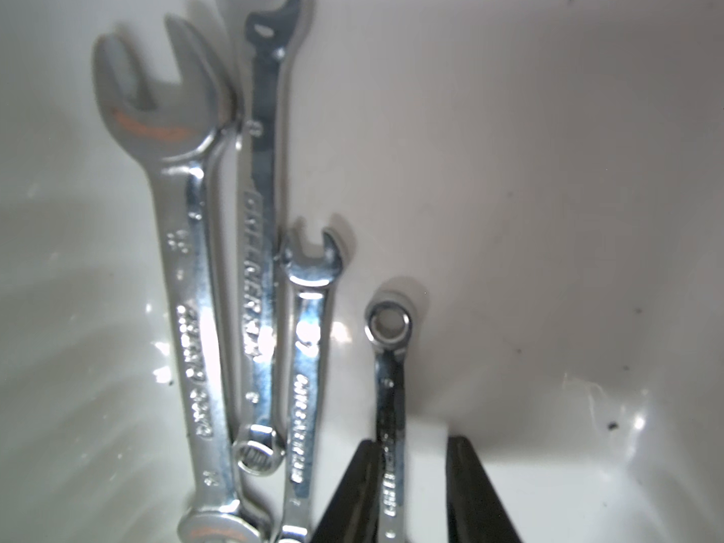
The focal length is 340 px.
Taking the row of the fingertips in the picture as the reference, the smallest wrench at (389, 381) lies above it.
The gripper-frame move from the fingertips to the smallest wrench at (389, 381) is 0.5 cm left, 2.6 cm up and 0.0 cm back.
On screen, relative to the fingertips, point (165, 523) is lower.
